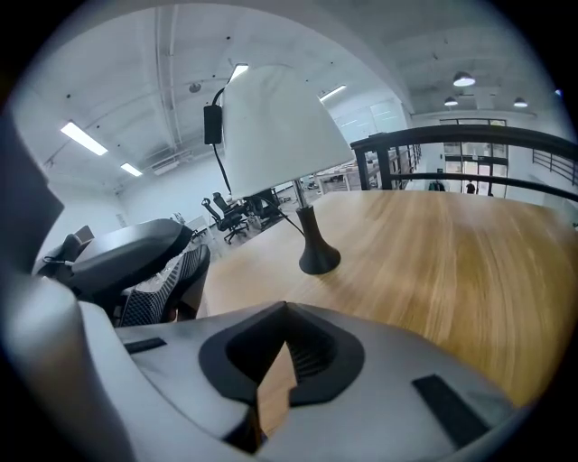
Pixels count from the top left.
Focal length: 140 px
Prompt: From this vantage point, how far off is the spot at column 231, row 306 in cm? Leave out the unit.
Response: 26.1

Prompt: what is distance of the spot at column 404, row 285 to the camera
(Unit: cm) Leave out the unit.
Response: 17.2

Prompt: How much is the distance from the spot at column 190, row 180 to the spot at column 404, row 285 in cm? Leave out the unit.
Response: 543.0

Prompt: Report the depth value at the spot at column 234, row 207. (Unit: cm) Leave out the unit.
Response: 312.2

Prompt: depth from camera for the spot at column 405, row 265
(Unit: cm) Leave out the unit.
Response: 20.1

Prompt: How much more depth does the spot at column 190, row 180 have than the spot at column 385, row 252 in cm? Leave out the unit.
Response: 362.0

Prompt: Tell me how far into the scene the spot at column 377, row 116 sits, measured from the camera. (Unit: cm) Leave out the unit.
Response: 328.1

